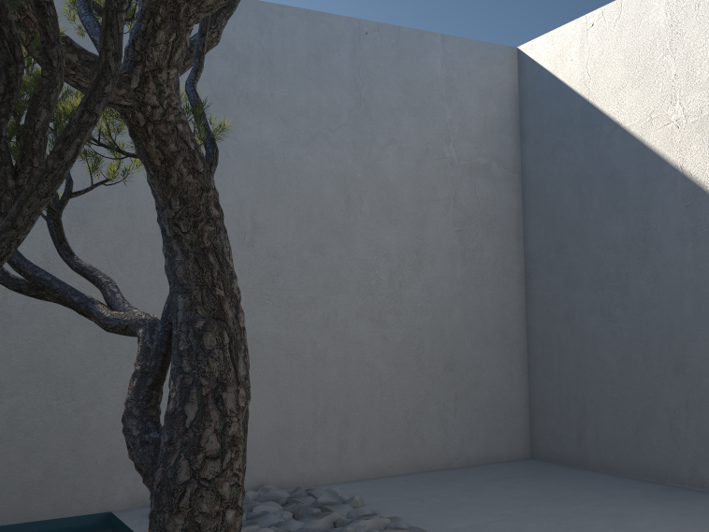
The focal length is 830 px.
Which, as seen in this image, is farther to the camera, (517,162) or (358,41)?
(517,162)

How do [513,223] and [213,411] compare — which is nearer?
[213,411]

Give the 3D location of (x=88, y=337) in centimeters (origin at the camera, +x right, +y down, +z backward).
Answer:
(-133, 36, -416)

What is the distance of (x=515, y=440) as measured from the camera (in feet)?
17.6

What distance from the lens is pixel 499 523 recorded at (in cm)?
366

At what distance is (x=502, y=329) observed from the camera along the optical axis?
17.6 ft

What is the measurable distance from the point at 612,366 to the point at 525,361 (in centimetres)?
76

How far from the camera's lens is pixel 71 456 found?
407cm

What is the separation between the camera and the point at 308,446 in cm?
467

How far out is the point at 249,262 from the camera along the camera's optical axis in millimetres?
4588

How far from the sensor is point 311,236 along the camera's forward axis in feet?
15.7

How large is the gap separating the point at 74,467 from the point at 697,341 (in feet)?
10.6

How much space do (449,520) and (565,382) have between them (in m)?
1.70

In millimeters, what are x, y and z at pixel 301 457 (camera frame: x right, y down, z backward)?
(-298, 1081, -4643)

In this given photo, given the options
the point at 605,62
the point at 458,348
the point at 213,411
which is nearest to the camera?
the point at 213,411

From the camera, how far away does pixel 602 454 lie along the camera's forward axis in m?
4.84

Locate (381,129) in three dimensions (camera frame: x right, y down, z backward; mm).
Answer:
(163, -829, -5055)

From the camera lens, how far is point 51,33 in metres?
0.92

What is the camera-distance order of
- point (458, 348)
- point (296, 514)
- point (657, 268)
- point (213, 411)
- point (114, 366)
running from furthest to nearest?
point (458, 348) → point (657, 268) → point (114, 366) → point (296, 514) → point (213, 411)

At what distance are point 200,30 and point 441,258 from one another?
11.6ft

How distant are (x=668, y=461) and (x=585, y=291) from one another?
1.12m

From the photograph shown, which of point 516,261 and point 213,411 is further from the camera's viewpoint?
point 516,261

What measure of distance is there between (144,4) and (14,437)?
3146mm
